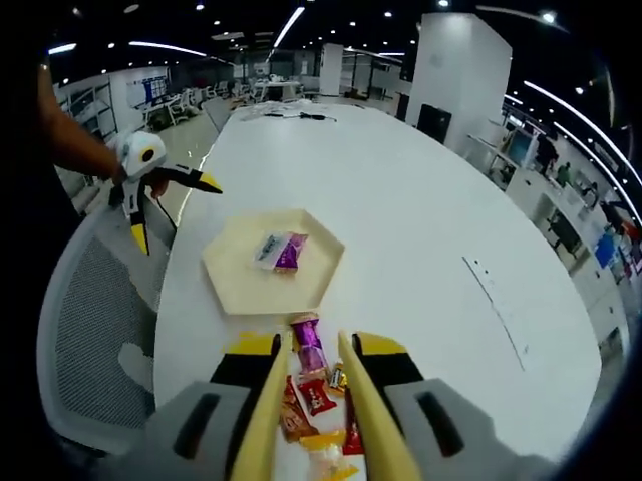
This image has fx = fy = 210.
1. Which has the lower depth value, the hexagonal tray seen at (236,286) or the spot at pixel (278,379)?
The spot at pixel (278,379).
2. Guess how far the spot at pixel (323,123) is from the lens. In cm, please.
Roughly 96.3 cm.
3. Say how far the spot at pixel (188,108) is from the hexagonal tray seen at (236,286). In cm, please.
Roughly 625.5 cm.
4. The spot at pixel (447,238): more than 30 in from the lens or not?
No.
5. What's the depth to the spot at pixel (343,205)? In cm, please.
Roughly 45.7 cm.
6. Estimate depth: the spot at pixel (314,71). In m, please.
Roughly 4.557 m.
